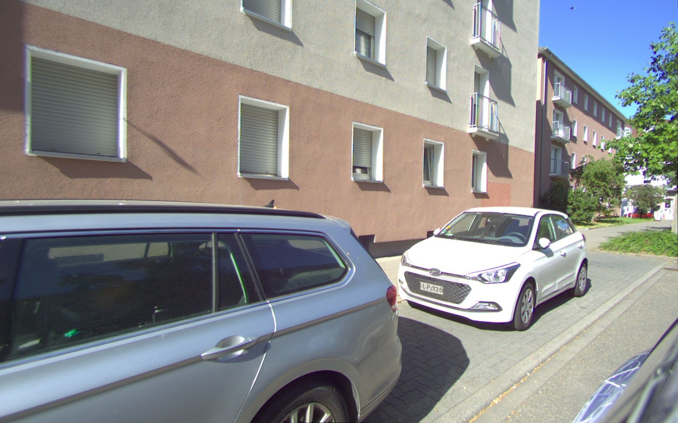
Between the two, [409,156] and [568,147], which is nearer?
[409,156]

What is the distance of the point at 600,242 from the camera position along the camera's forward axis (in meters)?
14.2

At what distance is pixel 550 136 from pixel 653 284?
73.5 feet

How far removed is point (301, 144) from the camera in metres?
7.21

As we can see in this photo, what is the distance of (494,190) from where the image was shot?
1295 centimetres

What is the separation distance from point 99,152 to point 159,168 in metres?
0.84

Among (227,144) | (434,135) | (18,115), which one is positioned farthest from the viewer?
(434,135)

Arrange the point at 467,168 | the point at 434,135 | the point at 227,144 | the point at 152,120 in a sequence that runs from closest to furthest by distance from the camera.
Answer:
the point at 152,120 < the point at 227,144 < the point at 434,135 < the point at 467,168

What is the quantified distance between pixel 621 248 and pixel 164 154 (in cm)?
1492

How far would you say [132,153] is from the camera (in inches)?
205

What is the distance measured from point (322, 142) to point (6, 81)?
4964mm

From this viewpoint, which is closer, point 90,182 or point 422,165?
point 90,182

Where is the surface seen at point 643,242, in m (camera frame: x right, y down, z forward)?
(10.92, 1.20, 12.39)

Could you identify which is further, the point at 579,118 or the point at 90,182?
the point at 579,118

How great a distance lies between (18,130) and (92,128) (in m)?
0.89

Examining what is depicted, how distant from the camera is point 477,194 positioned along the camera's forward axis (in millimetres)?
12065

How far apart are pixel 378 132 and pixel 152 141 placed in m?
5.36

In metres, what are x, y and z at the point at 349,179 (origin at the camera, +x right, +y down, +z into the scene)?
(0.35, -0.62, 8.09)

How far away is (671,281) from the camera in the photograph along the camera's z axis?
7367 mm

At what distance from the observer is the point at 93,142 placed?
16.8 ft

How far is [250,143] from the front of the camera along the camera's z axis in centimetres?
680

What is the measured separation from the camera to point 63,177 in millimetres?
4669

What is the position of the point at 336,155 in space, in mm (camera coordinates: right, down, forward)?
(49, -1108, 7822)
